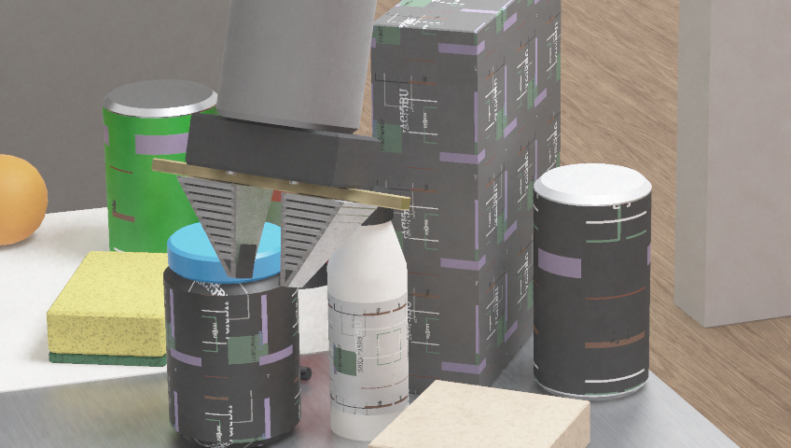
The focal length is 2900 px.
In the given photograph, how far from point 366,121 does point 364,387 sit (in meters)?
3.524

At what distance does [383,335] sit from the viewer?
5.152 feet

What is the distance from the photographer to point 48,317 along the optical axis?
1693 millimetres

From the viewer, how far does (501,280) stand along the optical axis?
5.446 feet

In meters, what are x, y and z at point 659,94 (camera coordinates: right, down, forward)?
(0.476, -0.232, 5.224)

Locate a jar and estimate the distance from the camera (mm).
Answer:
(230,344), 1555 mm

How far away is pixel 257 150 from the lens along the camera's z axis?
4.398 ft

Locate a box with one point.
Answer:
(466, 171)

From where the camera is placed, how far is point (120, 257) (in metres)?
1.779

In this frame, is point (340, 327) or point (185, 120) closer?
point (340, 327)

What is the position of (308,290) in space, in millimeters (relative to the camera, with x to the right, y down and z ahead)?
(-54, 42, 1812)

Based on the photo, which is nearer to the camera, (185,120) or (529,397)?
(529,397)

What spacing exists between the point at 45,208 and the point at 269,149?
58.4 centimetres

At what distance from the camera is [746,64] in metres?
4.000

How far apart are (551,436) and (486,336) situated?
0.128m

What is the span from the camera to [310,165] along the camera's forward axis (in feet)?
4.358

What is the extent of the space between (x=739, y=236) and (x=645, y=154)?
0.823 meters

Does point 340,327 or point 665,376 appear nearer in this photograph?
point 340,327

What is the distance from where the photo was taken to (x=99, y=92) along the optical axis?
7.224 ft
